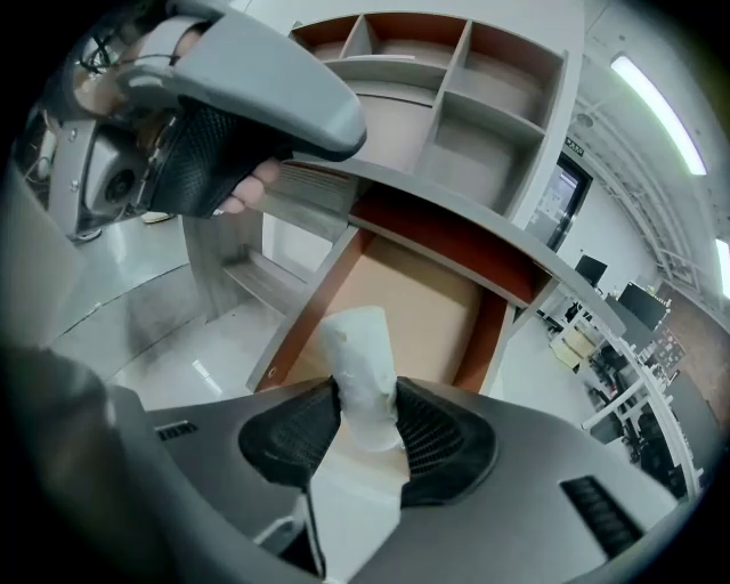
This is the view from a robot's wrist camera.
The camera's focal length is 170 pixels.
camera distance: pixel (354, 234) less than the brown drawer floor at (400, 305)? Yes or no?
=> Yes.
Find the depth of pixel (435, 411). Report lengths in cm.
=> 6.4 centimeters or so.
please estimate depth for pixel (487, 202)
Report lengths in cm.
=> Somewhere near 40.2 centimeters.
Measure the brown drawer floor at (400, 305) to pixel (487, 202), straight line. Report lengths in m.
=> Close to 0.451 meters.
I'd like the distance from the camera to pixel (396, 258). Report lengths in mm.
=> Pixel (396, 258) sits about 222 millimeters away.
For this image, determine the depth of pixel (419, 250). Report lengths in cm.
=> It's roughly 15.9 centimeters from the lens.
